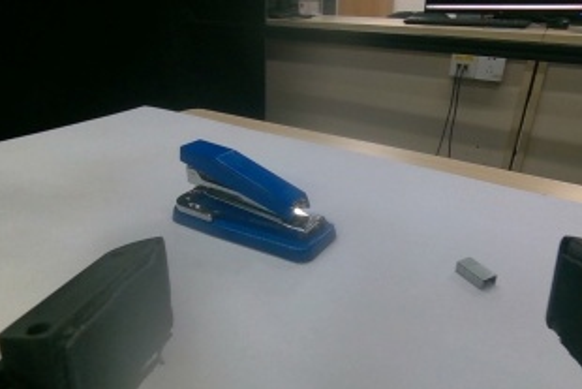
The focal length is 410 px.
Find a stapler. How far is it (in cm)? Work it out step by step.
Position in the image: (245, 205)
Endpoints: (241, 243), (265, 170)
Apparent size = √((265 − 241)² + (243 − 170)²) = 77 px
Real size ≈ 5.7 cm
Distance from the camera = focal length × real size / apparent size = 410 × 5.7 / 77 = 30.4 cm
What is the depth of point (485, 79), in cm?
134.1
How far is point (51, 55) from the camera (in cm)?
85.9
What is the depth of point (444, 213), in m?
0.35
